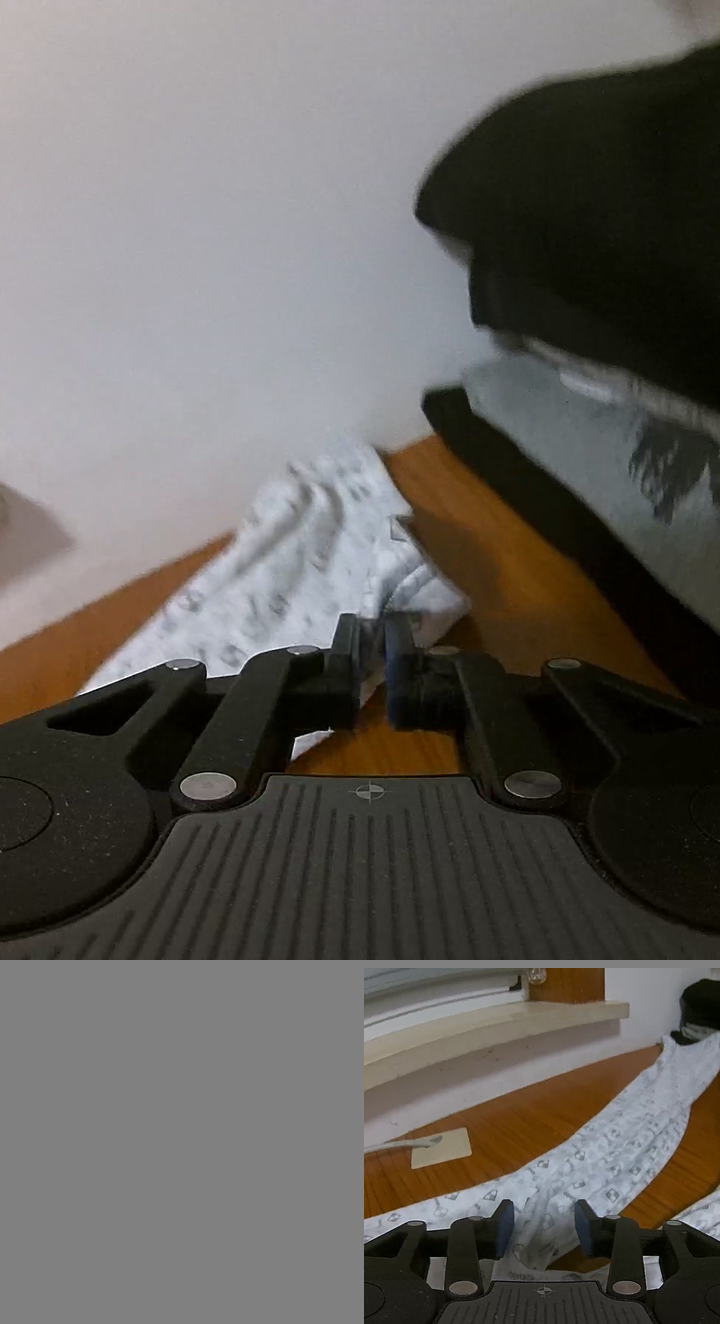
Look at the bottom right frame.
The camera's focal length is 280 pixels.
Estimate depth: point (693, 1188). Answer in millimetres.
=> About 224 mm
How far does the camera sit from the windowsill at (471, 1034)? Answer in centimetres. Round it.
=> About 28 cm
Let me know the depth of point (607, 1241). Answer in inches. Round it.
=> About 4 in
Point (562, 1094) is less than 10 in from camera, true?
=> No
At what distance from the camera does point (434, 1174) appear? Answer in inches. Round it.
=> About 10 in
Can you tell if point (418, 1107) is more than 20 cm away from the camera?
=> Yes
